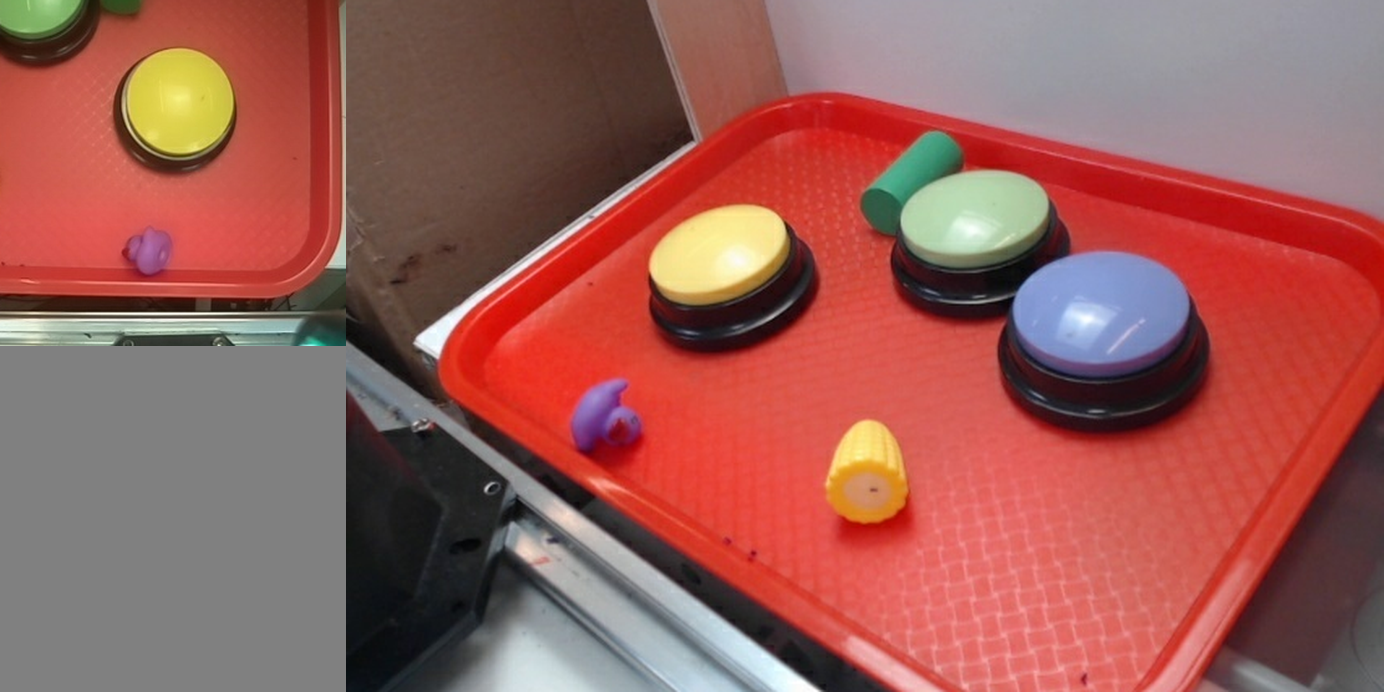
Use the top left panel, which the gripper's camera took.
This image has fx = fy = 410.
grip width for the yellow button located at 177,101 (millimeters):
71
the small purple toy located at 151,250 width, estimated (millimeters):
31
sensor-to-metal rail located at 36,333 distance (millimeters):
283
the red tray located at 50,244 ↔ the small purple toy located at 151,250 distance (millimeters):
73
